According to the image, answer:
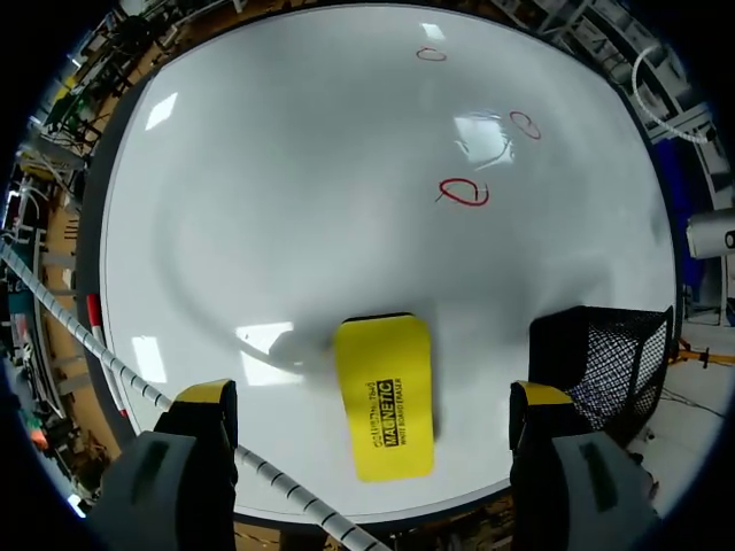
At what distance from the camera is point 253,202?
14.3cm

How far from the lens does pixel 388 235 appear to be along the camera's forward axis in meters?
0.147

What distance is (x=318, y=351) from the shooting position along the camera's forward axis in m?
0.143

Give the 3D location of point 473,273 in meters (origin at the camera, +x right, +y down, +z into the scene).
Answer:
(0.065, -0.005, 0.149)

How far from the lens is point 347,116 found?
0.485ft

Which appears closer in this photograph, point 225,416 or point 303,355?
point 225,416

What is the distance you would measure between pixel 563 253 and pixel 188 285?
29.2 cm

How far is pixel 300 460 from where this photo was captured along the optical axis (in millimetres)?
139

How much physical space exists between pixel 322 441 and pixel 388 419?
6.2cm

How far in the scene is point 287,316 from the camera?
142 millimetres

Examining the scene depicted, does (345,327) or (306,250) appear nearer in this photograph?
(345,327)

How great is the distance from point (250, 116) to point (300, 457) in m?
0.269

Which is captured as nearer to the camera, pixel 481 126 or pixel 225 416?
pixel 225 416

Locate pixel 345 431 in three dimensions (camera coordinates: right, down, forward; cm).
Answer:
(-1.9, 10.2, 14.2)

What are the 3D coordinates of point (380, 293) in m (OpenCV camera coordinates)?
(0.004, 0.007, 0.145)

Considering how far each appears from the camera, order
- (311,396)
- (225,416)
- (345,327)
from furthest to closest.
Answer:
(311,396), (345,327), (225,416)

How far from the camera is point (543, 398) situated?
0.218 ft

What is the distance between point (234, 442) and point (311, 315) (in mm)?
89

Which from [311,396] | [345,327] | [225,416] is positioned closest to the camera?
[225,416]

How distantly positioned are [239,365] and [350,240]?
113 millimetres

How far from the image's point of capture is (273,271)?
14.3 cm

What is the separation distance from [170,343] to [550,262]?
1.005ft

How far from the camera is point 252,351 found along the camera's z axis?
0.140m
